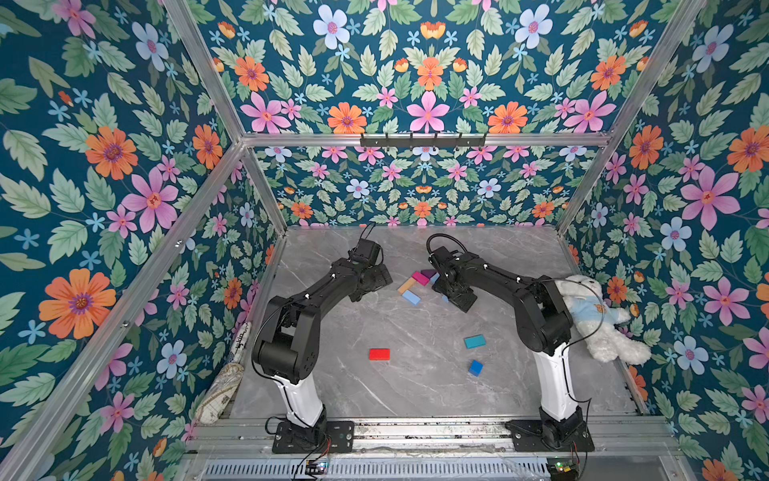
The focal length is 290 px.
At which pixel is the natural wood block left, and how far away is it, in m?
(411, 282), 1.046 m
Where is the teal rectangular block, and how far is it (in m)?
(476, 341), 0.919 m
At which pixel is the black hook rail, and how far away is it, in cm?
(386, 141), 93.1 cm
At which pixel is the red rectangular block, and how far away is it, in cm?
(374, 354), 90.3 cm
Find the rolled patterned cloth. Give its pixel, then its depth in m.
(226, 383), 0.812 m
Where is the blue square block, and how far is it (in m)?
(476, 367), 0.860 m
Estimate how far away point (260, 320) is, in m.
0.975
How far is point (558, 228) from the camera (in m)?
1.250
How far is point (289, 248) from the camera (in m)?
1.167
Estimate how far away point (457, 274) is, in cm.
74.3
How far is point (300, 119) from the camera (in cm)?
91.3
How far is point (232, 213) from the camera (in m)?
0.948
